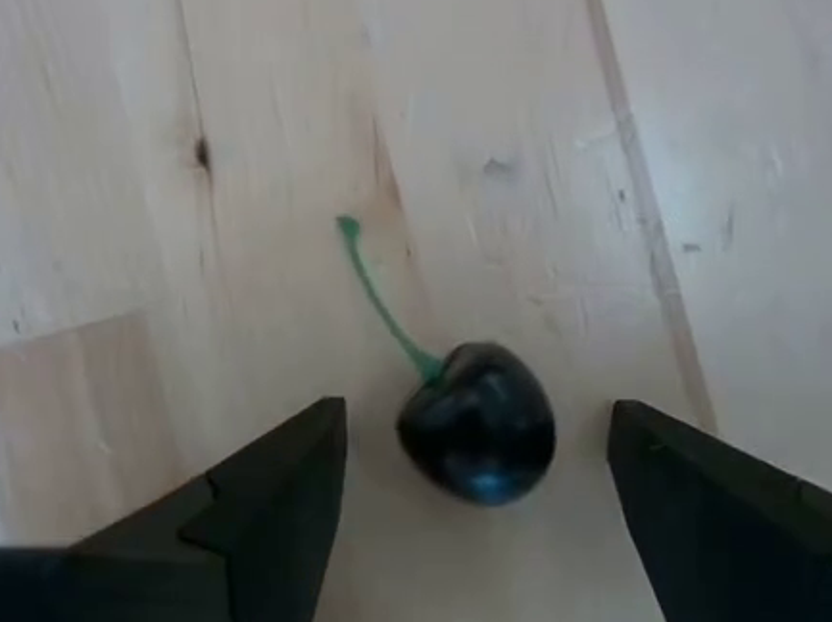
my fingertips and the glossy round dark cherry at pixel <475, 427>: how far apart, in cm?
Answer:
0.7 cm.
